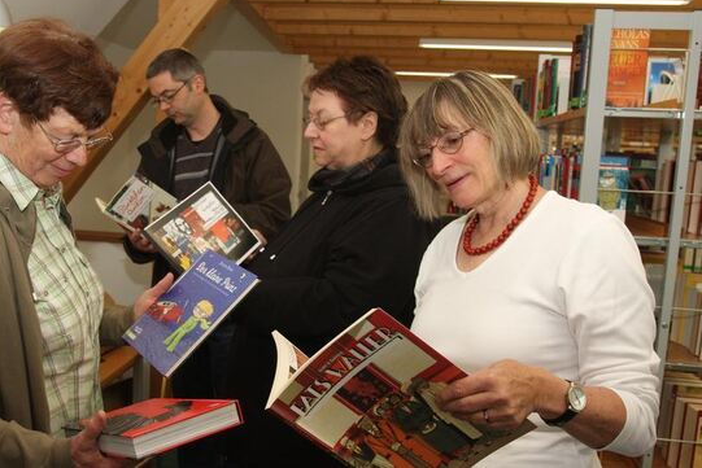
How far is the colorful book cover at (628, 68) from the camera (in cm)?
254.7
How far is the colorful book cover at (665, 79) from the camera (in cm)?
255.7
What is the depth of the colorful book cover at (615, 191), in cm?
261.1
